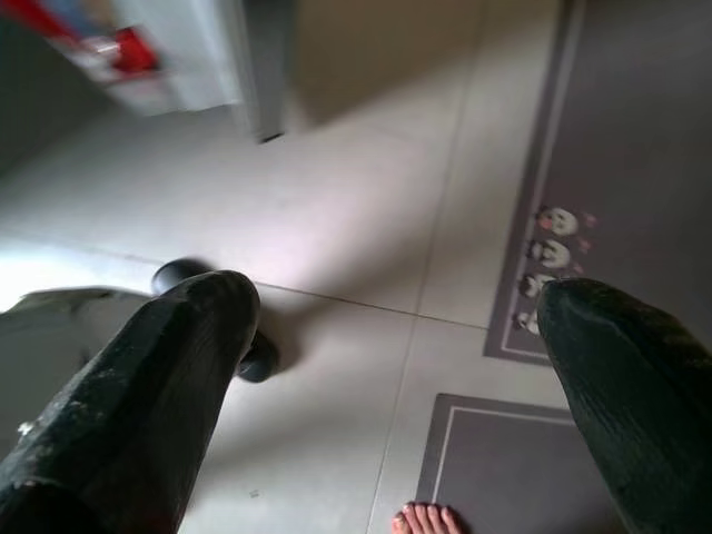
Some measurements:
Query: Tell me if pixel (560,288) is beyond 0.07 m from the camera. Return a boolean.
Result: True
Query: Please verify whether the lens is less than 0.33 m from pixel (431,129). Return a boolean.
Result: False
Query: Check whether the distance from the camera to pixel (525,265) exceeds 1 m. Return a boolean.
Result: False
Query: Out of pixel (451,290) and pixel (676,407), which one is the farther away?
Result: Pixel (451,290).
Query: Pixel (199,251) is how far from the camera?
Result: 0.575 m.
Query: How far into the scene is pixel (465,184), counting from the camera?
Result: 0.628 m.
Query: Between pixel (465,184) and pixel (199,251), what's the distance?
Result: 0.372 m.
